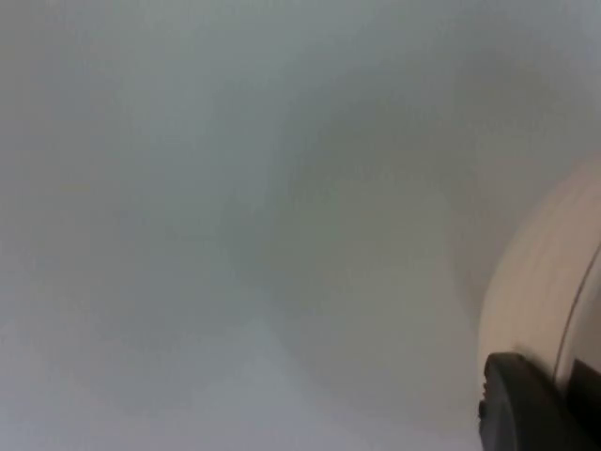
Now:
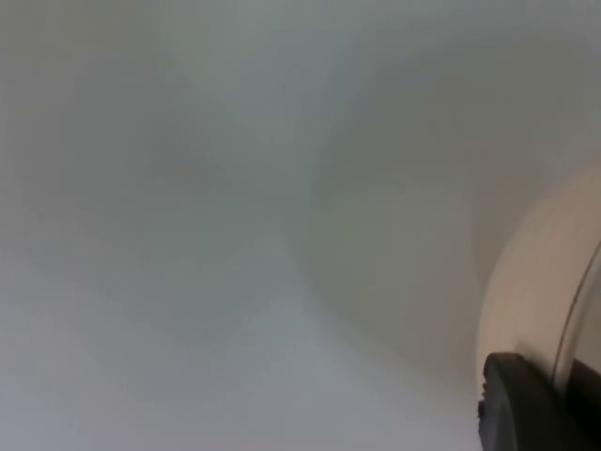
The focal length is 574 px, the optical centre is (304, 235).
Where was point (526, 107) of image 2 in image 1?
out of view
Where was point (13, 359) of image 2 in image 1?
[283, 109]
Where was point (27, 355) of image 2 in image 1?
[296, 107]
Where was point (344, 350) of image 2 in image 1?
[564, 148]
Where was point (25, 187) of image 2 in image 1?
out of view
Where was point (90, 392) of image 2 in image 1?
[346, 155]
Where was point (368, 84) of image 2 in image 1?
out of view
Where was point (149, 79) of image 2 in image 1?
out of view
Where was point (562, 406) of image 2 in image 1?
on the gripper
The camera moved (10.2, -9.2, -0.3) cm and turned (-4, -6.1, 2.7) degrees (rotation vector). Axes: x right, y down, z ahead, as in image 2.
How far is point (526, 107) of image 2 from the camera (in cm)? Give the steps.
Match in image 1: out of view, so can't triangulate
Depth ≈ 19.8 cm
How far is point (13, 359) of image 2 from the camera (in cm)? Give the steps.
Match in image 1: (283, 109)
Lens distortion: small
Without the rotation = (283, 109) rotated by (4, 6.1, -2.7) degrees = (337, 66)
Parallax in x = 337 - 13 = 324 px
Pixels from centre = 337 - 304 = 33 px
Depth = (focal length · move right - pixels from centre · move ahead) / parallax = (574 · 10.2 - 33 · (-0.3)) / 324 = (5854.8 - (-9.9)) / 324 = 5864.7 / 324 = 18.1 cm
